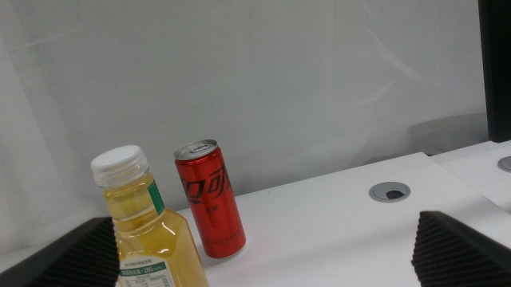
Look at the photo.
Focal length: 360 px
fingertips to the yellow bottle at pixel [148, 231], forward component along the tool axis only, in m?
approximately 0.145 m

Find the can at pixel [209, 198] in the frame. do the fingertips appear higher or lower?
lower

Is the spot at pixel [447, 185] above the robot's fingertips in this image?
yes

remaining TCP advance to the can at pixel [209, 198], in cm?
approximately 27.9 cm

